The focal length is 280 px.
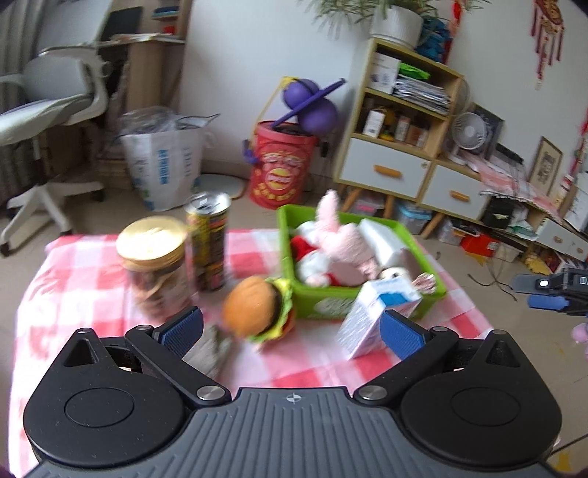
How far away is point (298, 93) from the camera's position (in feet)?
3.095

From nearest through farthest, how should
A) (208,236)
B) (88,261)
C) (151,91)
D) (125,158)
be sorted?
(208,236)
(88,261)
(125,158)
(151,91)

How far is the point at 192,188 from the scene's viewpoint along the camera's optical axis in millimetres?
1126

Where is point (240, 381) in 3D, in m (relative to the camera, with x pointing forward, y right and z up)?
(0.280, -0.060, -0.150)

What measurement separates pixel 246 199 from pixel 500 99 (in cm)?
148.3

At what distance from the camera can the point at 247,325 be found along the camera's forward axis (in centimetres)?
28.8

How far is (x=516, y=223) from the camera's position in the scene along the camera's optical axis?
1155 millimetres

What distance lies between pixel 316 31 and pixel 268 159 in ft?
2.100

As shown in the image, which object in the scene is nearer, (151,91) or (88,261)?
(88,261)

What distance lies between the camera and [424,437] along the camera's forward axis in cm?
4.1

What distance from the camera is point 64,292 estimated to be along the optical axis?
300mm

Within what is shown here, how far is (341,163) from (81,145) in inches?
60.04

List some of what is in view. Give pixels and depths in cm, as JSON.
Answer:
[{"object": "gold-lidded jar", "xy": [156, 264], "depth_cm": 26.6}, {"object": "pink checked cloth", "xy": [88, 272], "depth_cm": 34.2}, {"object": "pink plush rabbit", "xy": [340, 235], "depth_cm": 39.0}, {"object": "plush hamburger", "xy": [258, 308], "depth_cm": 28.7}, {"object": "tall can", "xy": [210, 242], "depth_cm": 32.6}, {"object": "green bin", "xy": [323, 303], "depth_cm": 35.0}]

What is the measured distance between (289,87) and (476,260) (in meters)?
1.262

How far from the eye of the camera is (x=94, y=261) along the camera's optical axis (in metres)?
0.362

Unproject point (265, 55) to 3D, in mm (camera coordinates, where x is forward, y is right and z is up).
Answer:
(1011, -123, 865)

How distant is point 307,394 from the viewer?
60mm

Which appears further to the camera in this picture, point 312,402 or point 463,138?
point 463,138
